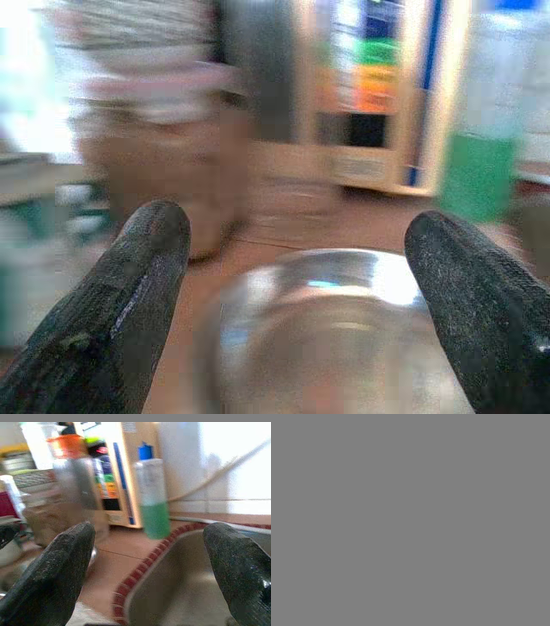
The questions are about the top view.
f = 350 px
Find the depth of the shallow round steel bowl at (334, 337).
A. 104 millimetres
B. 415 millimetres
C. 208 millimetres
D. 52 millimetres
C
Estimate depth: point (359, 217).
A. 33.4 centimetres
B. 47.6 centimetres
A
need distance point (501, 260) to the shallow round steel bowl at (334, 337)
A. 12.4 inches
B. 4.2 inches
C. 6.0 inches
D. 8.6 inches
C
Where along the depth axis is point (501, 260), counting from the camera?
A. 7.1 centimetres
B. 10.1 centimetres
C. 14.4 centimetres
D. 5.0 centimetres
A
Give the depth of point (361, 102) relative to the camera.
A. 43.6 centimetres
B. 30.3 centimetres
B
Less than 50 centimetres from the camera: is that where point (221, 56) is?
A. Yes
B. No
A
